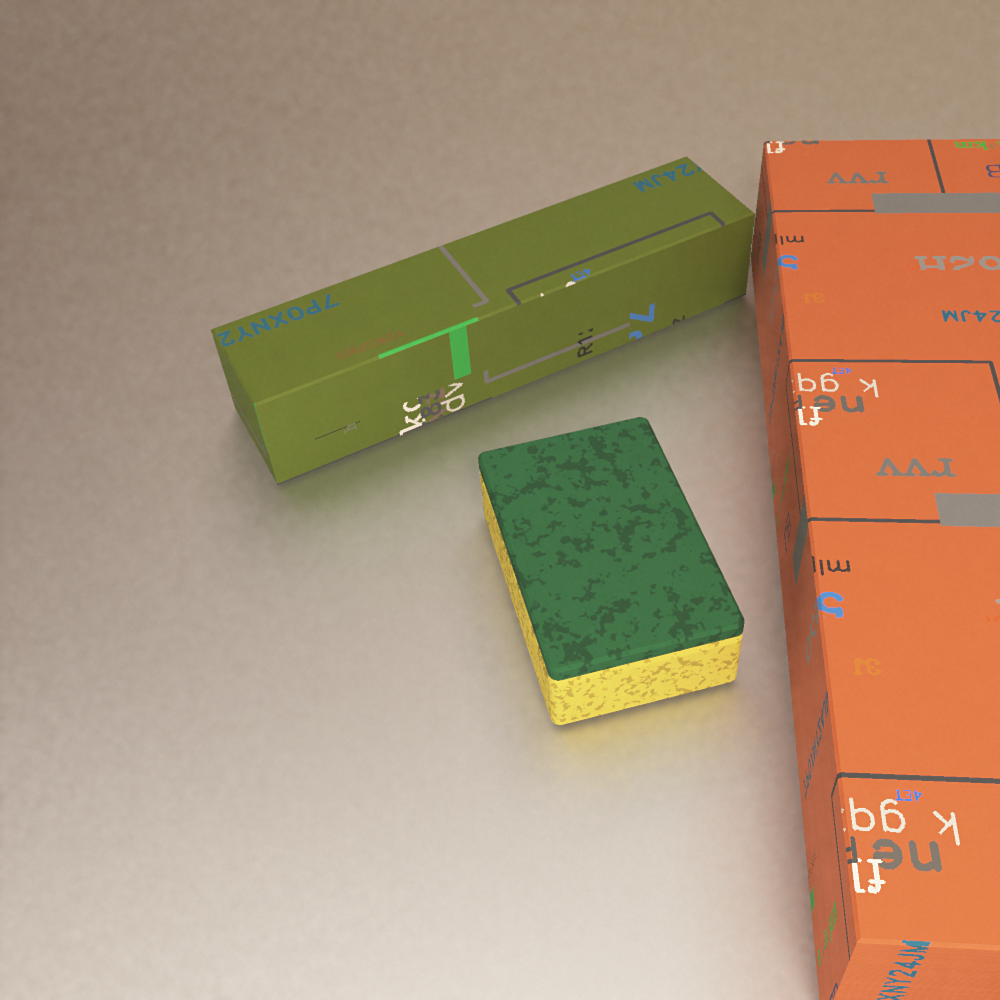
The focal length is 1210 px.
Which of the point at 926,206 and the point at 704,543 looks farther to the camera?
the point at 926,206

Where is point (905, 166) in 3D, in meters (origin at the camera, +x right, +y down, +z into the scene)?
(0.146, -0.120, 0.436)

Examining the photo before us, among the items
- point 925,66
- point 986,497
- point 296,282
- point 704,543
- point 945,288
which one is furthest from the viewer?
point 925,66

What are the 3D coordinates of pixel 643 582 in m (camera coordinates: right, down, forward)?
(0.041, 0.024, 0.349)

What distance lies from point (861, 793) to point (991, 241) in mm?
216

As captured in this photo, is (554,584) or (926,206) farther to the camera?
(926,206)

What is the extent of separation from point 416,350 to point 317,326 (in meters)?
0.036

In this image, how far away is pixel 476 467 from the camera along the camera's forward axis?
1.393 ft

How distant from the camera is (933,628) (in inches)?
11.95

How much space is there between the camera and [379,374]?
16.22 inches

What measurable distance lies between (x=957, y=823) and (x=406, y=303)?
249mm

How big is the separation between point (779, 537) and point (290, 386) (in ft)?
0.546

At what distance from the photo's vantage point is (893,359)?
1.212 feet

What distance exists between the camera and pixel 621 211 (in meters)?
0.453

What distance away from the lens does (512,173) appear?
0.544 metres

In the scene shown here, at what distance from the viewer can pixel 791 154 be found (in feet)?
1.461

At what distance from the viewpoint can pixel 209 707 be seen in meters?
0.365

